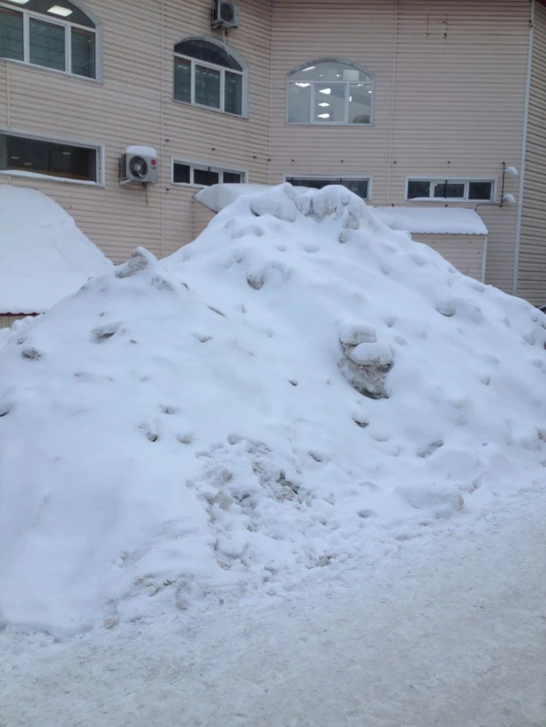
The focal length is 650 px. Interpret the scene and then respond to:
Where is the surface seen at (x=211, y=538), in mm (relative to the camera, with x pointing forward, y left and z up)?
(3330, 316, -899)

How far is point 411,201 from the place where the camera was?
52.5ft

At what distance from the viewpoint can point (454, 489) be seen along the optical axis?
4242 mm

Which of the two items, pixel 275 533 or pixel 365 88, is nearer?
pixel 275 533

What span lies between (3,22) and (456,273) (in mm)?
9667

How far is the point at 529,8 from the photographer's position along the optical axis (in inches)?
620

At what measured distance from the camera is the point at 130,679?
97.2 inches

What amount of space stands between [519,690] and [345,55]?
1612 cm

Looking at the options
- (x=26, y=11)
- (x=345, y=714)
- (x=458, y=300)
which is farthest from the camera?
(x=26, y=11)

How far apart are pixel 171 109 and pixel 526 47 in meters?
8.81

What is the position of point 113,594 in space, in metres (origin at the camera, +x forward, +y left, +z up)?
(2.99, 0.74, -1.07)

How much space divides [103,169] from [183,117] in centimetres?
247

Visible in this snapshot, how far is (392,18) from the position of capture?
1582 cm

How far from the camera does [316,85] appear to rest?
16.1m

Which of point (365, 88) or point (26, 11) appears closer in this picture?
point (26, 11)

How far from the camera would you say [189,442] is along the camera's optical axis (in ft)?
13.2

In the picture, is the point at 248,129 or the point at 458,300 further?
the point at 248,129

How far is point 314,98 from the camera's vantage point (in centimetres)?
1612

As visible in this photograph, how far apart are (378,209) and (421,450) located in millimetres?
11634

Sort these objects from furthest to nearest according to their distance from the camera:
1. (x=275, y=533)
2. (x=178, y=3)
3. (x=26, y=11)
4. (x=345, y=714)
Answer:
(x=178, y=3)
(x=26, y=11)
(x=275, y=533)
(x=345, y=714)

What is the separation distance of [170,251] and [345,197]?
8.07 metres

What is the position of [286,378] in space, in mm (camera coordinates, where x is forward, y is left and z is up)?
(4996, -106, -116)

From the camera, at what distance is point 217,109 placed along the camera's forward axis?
15.1 m
